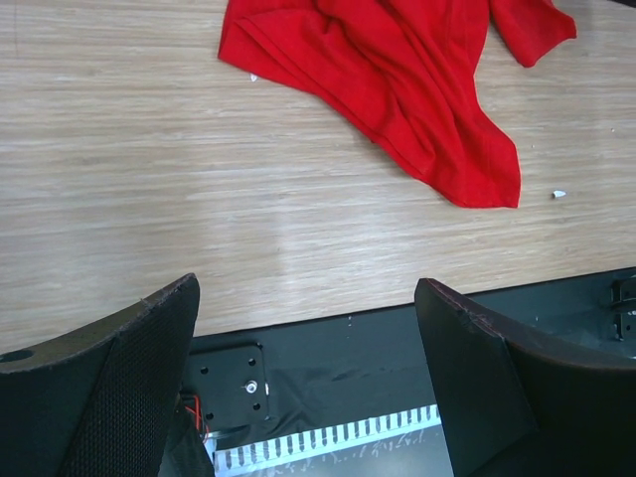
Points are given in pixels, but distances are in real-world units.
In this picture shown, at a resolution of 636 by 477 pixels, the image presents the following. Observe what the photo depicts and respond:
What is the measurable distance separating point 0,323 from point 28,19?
23.0 cm

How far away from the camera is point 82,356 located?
0.252ft

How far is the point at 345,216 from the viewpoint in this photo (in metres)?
0.361

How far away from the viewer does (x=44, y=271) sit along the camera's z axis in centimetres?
29.9

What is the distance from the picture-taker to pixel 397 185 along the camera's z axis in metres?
0.373

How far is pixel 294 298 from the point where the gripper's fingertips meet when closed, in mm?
207

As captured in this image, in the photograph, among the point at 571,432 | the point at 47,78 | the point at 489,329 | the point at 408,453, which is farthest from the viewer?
the point at 408,453

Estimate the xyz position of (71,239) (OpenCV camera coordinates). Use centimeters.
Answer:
(-19.4, -0.1, 30.3)

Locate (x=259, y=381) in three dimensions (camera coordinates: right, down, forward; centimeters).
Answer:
(-5.2, 12.4, 34.2)

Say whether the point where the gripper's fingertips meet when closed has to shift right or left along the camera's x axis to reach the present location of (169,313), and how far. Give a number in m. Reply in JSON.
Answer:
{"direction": "left", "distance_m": 0.042}

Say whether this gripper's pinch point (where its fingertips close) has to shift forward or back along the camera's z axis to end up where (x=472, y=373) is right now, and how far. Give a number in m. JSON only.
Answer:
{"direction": "back", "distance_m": 0.050}

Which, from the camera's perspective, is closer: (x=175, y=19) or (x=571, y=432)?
(x=571, y=432)

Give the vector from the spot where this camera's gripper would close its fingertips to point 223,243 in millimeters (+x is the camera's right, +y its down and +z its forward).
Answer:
(-79, -15, 184)

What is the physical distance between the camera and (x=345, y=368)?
0.366m

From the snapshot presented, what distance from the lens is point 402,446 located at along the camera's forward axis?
385 mm

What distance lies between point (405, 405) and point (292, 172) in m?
0.252

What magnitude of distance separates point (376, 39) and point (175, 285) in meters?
0.282

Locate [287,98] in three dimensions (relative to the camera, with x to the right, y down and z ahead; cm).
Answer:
(-2.7, -12.5, 34.2)

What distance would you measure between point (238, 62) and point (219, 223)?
136 millimetres

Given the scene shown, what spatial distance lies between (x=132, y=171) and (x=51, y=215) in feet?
0.226

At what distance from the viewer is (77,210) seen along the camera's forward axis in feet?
0.995

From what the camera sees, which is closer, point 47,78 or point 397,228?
point 47,78

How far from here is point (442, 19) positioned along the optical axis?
1.165 ft

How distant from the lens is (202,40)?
32.2 centimetres

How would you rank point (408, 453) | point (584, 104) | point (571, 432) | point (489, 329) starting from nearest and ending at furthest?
point (571, 432)
point (489, 329)
point (408, 453)
point (584, 104)

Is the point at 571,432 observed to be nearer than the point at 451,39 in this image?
Yes

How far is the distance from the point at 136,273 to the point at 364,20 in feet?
0.924
